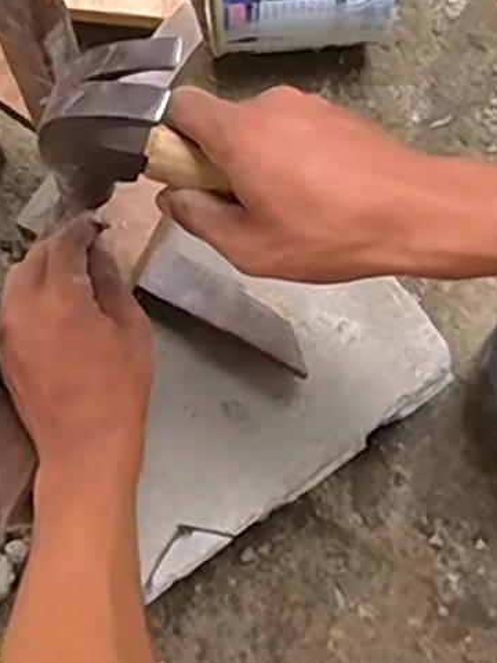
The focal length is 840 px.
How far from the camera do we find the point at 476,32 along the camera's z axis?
0.661 m

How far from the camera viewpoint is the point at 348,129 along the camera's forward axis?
328 mm

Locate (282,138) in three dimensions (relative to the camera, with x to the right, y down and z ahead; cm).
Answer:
(1.3, -7.6, 32.7)

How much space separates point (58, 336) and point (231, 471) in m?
0.155

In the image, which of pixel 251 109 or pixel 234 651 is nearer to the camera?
pixel 251 109

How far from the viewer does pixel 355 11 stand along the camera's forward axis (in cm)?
57.4

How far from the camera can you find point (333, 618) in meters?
0.574

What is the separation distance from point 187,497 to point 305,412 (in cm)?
8.7

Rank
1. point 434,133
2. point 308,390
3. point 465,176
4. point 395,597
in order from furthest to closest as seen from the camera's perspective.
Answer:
point 434,133, point 395,597, point 308,390, point 465,176

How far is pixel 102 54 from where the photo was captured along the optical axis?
323 mm

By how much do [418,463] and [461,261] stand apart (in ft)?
1.012

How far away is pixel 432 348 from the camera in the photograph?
0.536m

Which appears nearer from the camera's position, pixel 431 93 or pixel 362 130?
pixel 362 130

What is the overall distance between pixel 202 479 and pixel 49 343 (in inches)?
5.80

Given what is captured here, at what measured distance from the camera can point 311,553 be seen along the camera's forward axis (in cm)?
58.0

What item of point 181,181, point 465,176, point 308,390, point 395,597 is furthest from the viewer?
point 395,597

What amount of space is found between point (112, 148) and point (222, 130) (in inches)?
2.03

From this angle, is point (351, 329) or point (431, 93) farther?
point (431, 93)

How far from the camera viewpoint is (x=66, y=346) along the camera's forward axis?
15.87 inches

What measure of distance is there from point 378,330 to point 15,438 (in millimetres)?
229

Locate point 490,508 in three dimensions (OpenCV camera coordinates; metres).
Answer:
(0.162, 0.118, 0.598)

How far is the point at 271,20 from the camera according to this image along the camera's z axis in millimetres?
568

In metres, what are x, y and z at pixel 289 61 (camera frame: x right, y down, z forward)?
(0.032, -0.207, 0.632)
